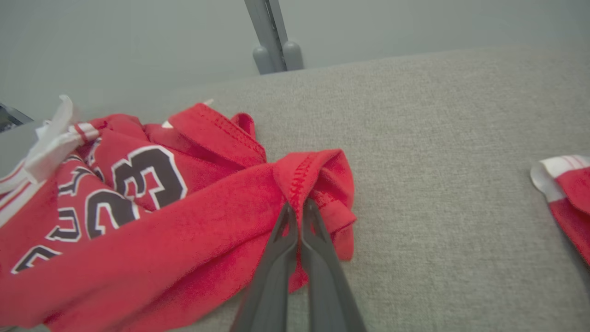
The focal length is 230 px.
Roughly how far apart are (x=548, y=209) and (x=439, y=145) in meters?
0.067

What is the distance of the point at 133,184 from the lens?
144mm

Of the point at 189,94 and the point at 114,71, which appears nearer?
the point at 189,94

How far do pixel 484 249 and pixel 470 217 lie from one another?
18 millimetres

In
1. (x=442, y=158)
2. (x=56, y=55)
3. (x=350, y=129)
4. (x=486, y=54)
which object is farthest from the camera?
(x=56, y=55)

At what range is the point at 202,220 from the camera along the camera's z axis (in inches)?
4.47

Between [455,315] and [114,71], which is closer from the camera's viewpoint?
[455,315]

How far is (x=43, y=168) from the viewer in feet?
0.556

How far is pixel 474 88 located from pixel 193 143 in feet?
0.707

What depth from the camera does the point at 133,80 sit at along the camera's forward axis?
0.623 metres

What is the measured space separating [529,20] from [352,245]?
1.991 ft

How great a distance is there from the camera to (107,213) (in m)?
0.134

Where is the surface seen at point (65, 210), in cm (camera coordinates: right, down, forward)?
(-16.0, 1.8, 15.3)

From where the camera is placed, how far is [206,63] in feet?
1.849

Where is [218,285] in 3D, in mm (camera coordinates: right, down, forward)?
(-39, 52, 117)

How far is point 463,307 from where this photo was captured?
0.334 ft

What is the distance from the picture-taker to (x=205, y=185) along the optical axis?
0.445 ft

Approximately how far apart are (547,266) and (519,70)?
166 mm

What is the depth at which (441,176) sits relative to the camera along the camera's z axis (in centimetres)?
14.0

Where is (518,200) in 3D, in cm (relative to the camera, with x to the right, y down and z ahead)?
(12.6, 0.9, 12.4)

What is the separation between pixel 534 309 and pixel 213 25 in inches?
24.56

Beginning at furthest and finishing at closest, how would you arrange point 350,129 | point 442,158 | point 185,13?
point 185,13
point 350,129
point 442,158

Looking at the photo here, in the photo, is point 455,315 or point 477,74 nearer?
point 455,315
